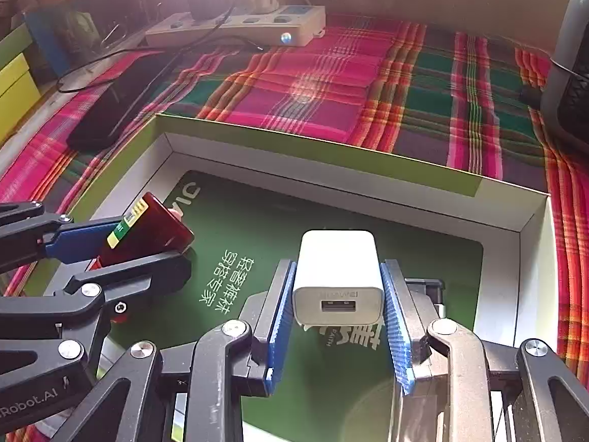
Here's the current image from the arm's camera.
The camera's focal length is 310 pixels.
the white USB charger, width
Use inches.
1.2 inches.
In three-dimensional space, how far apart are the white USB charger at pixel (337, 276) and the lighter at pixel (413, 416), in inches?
2.6 inches.
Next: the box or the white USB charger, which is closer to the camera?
The white USB charger.
